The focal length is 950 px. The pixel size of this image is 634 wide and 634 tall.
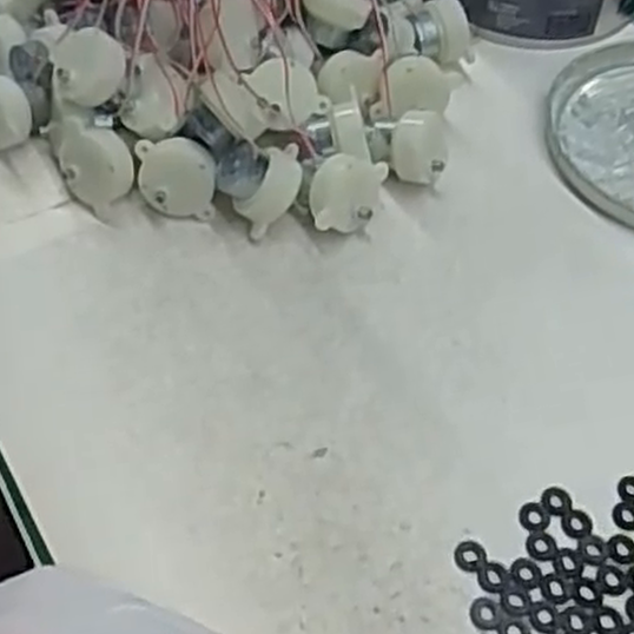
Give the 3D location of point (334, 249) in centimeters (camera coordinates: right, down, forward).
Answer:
(0.7, -2.9, 39.5)

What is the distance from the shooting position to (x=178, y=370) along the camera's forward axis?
36.8cm

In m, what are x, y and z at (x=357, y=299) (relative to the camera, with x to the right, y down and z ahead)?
(0.017, -0.007, 0.383)

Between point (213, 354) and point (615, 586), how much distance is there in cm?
16.7

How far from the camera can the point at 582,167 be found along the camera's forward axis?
1.422ft

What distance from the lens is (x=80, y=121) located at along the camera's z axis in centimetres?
39.8

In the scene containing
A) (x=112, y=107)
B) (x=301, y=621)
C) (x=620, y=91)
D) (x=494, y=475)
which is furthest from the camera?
(x=620, y=91)

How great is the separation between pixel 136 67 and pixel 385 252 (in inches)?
5.27

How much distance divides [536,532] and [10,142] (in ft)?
0.920

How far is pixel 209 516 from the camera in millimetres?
332

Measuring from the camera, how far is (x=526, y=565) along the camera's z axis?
322 mm

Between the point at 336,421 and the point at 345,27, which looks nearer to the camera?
the point at 336,421

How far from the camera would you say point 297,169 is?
399 millimetres

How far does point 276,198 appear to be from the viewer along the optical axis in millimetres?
395

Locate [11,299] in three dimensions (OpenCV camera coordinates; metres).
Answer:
(-0.123, -0.007, 0.385)

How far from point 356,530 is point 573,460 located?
83 millimetres

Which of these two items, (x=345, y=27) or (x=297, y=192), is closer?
(x=297, y=192)

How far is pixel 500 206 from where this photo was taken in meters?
0.415

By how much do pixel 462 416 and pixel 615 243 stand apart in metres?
0.116

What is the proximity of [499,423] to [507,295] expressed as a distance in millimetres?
61

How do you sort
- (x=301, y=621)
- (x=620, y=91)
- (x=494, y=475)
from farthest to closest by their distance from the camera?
(x=620, y=91)
(x=494, y=475)
(x=301, y=621)

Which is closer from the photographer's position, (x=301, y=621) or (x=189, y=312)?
(x=301, y=621)

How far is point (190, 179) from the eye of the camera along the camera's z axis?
1.298ft
